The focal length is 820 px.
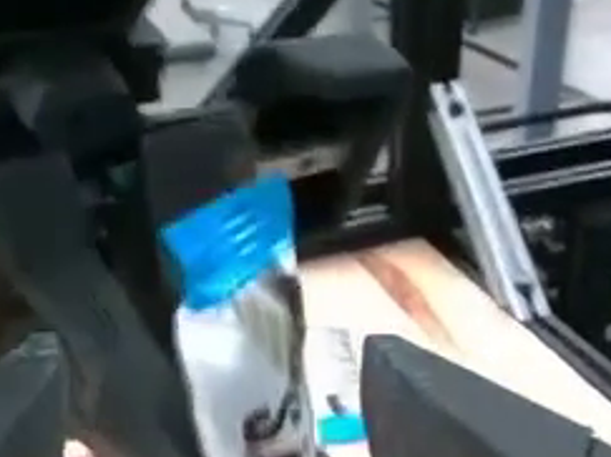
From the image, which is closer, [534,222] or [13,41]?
[13,41]

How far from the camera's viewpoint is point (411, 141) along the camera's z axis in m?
0.54

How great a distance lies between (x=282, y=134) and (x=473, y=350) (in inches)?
11.18

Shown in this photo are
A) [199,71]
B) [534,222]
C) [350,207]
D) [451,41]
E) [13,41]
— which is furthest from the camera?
[199,71]

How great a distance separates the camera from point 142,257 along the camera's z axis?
6.19 inches

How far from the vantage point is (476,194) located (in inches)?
20.11

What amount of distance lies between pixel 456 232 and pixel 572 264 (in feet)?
0.35

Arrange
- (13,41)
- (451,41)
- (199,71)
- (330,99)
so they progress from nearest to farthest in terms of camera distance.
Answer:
(13,41)
(330,99)
(451,41)
(199,71)

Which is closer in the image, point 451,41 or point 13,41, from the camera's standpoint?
point 13,41

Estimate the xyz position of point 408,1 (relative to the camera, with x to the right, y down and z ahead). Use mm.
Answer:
(57, -134, 498)

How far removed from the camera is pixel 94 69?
167 mm

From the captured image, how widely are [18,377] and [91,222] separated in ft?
0.24

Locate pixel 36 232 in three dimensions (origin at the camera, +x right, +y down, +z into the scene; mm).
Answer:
(-48, 1, 140)

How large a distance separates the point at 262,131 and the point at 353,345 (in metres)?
0.27

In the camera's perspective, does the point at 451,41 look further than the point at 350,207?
Yes

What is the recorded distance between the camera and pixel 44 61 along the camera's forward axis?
0.16 m

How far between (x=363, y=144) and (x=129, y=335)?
0.322 ft

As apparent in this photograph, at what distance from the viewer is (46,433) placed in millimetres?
85

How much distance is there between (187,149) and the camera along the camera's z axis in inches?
6.38

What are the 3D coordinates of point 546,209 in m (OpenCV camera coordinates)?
(0.162, -0.013, 0.606)

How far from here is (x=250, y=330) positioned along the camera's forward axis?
0.12m

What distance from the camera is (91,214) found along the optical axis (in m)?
0.15
